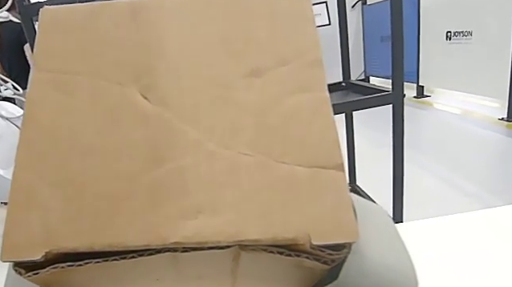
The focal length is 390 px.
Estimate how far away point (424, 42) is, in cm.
347.2
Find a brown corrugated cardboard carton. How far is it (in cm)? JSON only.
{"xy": [176, 130], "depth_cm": 9.3}
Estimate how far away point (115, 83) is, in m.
0.098
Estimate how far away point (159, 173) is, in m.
0.089
